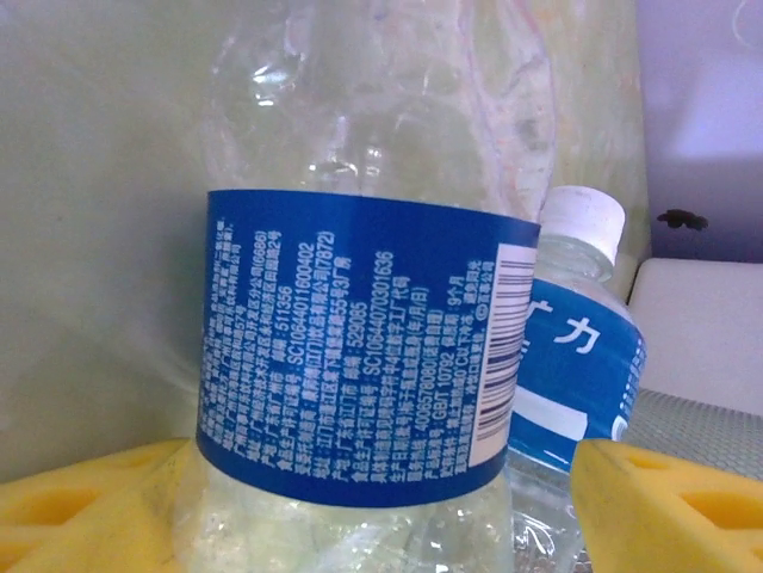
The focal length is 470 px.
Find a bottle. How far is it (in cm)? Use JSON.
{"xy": [377, 130], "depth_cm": 12.3}
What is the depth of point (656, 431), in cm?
18.9
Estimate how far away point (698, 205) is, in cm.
41.7
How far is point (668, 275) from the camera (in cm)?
40.5
